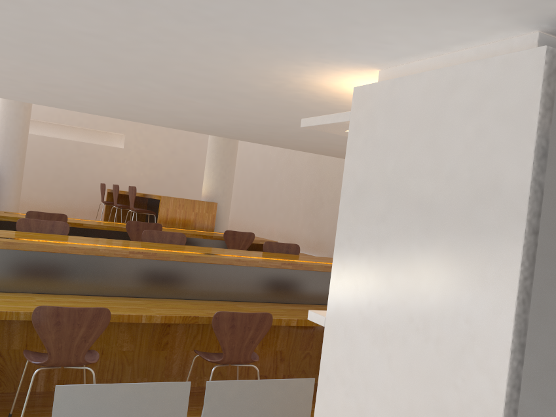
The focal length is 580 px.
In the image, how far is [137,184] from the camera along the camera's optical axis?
421 inches

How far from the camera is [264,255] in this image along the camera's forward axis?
4807 mm

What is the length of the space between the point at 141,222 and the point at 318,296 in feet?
7.51

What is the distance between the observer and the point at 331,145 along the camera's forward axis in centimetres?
195

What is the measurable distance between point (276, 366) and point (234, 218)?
23.1 ft

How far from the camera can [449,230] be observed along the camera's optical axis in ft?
2.35

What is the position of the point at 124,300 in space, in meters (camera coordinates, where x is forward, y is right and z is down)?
(3.72, -0.99, 0.60)

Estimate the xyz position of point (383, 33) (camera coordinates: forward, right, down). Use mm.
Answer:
(727, 132, -219)

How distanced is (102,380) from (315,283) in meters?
1.73

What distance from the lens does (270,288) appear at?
438 centimetres

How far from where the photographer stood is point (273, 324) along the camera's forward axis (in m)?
3.80

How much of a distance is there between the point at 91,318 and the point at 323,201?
5.89 meters

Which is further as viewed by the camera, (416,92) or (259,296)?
(259,296)

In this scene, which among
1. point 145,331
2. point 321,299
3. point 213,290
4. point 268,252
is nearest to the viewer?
point 145,331

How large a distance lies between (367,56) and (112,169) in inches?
398

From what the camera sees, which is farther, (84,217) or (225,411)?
(84,217)

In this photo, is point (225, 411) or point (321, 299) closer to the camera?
point (225, 411)

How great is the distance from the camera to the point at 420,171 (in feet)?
2.52

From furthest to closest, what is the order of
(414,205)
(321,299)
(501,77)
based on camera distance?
(321,299) > (414,205) > (501,77)

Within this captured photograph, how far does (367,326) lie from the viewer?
0.83 metres

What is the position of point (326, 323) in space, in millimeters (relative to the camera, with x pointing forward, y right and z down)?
(920, 76, 181)

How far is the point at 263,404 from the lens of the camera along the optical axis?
2.20 metres

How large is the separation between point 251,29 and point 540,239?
0.44m
